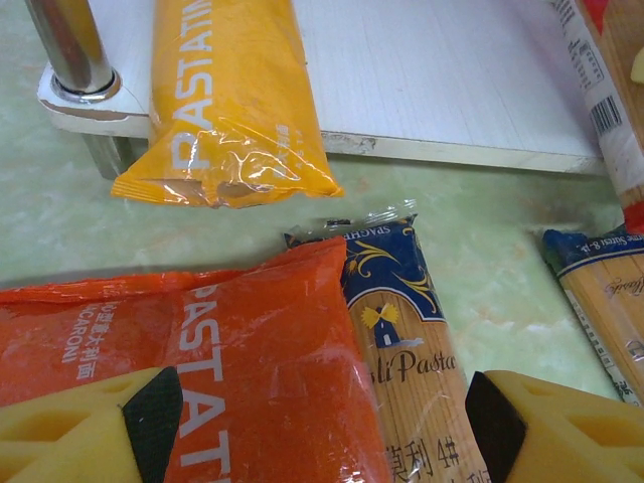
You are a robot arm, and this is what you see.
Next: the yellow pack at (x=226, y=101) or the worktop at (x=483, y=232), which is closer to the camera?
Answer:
The yellow pack is closer.
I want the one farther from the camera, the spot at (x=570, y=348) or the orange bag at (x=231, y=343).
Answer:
The spot at (x=570, y=348) is farther.
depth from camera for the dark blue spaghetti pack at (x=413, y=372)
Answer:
It's 185 mm away.
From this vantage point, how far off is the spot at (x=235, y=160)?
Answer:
Roughly 159 mm.
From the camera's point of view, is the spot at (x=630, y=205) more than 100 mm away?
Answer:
yes
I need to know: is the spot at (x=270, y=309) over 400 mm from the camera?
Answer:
no
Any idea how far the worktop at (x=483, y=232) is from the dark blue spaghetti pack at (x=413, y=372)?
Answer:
It comes to 141 mm.
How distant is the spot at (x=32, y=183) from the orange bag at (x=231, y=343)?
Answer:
~178 mm
